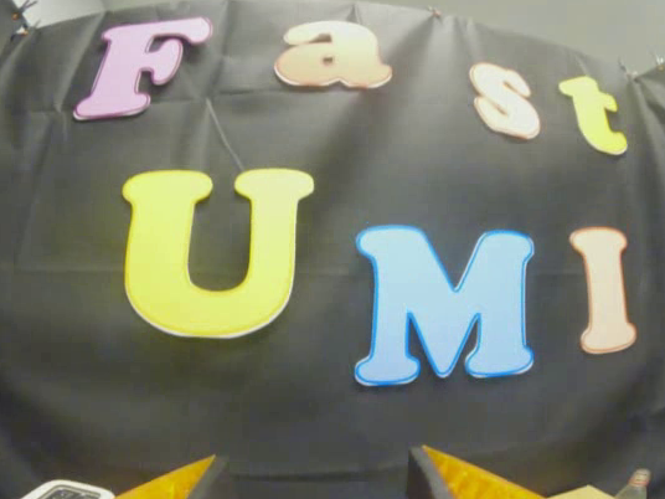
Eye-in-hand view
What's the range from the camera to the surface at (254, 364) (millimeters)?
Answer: Approximately 627 millimeters.
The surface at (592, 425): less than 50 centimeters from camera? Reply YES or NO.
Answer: NO.
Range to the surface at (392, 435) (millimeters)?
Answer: Approximately 628 millimeters.
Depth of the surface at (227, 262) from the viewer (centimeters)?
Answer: Approximately 67.1 centimeters.
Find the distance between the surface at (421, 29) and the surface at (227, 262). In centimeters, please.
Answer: Approximately 78.9 centimeters.
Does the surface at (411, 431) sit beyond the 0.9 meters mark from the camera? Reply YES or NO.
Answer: NO.
